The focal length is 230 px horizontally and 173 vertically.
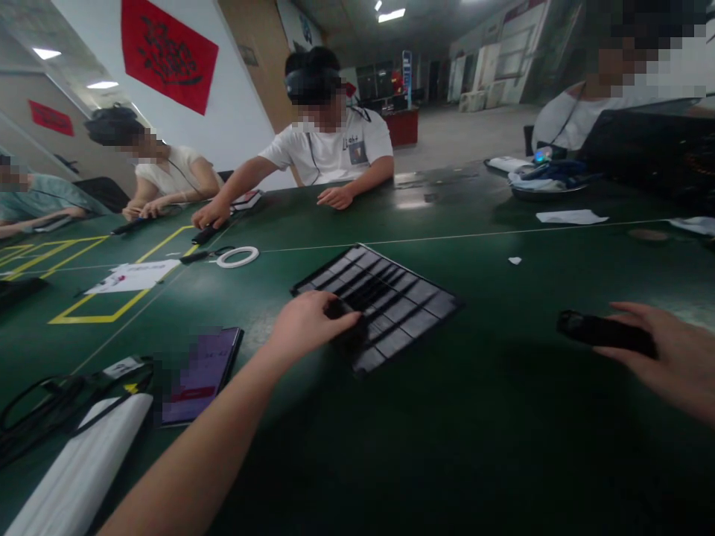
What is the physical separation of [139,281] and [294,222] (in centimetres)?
48.8

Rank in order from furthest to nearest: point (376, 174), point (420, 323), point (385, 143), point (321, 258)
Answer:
point (385, 143) → point (376, 174) → point (321, 258) → point (420, 323)

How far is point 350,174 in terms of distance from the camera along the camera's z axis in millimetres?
1033

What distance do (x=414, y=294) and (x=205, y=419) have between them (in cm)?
26.8

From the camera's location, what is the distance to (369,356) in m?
0.27

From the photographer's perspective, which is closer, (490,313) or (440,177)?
(490,313)

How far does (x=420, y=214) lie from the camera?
0.66 metres

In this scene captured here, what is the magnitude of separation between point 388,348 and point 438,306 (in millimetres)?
87

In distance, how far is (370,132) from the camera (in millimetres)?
930

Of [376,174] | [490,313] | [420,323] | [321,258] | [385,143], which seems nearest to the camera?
[420,323]

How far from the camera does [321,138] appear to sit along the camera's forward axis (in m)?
1.00

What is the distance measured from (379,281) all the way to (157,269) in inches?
27.01

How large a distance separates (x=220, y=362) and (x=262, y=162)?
95.4 cm

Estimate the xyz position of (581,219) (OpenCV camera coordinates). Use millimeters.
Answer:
(497, -143, 540)

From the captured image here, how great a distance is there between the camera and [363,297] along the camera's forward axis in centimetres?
33.1

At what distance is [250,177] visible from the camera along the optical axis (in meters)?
0.86

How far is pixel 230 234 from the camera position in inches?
29.00

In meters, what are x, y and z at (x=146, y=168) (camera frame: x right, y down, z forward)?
(-1.205, -0.757, 1.253)

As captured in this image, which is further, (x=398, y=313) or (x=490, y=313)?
(x=490, y=313)

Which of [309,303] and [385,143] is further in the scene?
[385,143]

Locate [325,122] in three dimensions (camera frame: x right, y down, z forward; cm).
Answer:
(-11.1, -67.1, 79.7)

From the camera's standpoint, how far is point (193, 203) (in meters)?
1.18

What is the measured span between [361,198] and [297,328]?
28.18 inches
